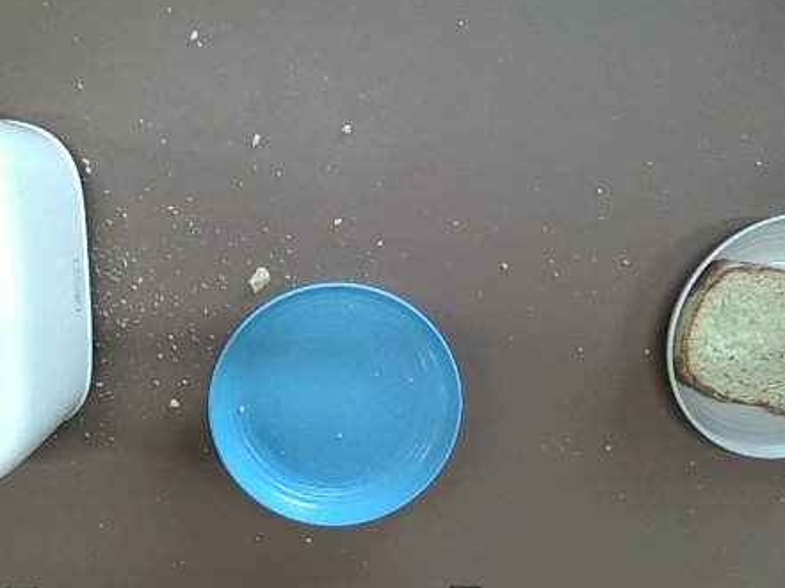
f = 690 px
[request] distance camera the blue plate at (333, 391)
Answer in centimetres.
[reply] I'd estimate 55.4 centimetres.
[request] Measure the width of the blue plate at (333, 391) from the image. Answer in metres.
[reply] Approximately 0.197 metres.
